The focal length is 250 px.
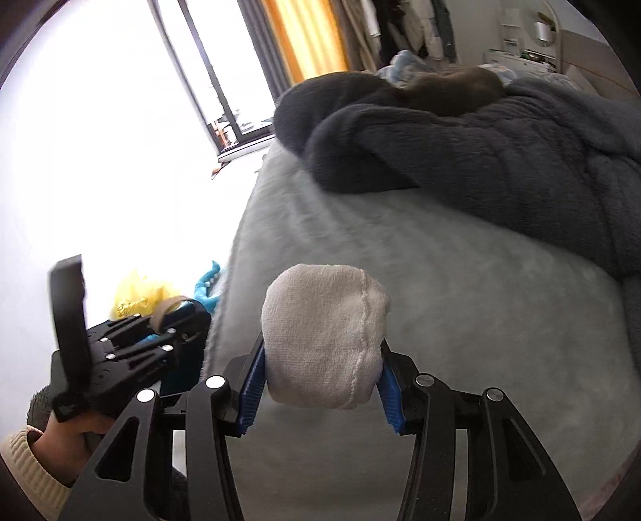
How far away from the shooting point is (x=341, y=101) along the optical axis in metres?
0.31

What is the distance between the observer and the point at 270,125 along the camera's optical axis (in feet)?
6.61

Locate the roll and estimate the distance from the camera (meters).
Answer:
(168, 311), 0.191 meters

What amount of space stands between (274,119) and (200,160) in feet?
5.93

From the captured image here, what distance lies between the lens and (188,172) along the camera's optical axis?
1.59 meters

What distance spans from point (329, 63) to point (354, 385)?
79.12 inches

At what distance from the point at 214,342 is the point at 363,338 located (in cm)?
19.7

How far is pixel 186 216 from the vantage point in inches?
59.03

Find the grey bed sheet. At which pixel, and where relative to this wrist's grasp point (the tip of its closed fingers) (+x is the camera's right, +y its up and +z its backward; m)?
(441, 321), offset (0.100, -0.006, -0.055)

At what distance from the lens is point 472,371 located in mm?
147

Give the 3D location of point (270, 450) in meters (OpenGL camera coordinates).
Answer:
(-0.036, -0.134, -0.145)

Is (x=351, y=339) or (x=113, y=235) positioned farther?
(x=113, y=235)

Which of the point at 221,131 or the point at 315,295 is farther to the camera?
the point at 221,131

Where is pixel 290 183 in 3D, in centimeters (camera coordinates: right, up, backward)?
(-5.1, 15.3, -41.6)

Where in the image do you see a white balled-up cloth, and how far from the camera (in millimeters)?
[325,335], 97 millimeters

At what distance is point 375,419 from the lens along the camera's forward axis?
0.14m

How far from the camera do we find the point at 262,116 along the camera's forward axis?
6.472ft

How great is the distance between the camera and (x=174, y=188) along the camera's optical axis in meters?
1.41

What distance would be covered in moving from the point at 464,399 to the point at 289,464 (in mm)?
135

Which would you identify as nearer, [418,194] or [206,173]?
[418,194]
